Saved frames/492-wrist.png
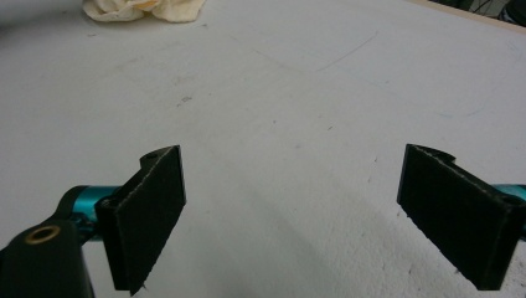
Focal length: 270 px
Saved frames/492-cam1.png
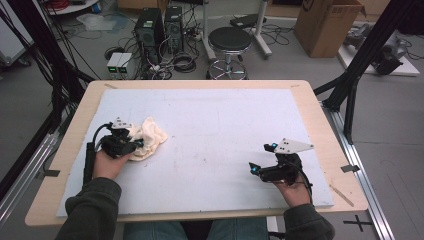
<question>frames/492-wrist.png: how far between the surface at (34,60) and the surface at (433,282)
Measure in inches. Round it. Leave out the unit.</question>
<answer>16</answer>
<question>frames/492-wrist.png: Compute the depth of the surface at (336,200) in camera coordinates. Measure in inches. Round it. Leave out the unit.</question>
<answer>7</answer>
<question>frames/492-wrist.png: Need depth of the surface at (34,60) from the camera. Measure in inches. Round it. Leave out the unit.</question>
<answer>11</answer>
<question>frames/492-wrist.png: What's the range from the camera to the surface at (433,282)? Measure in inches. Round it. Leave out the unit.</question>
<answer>5</answer>
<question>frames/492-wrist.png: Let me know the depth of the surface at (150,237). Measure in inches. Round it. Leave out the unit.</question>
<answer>3</answer>
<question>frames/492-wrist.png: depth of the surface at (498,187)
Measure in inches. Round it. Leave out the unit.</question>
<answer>3</answer>
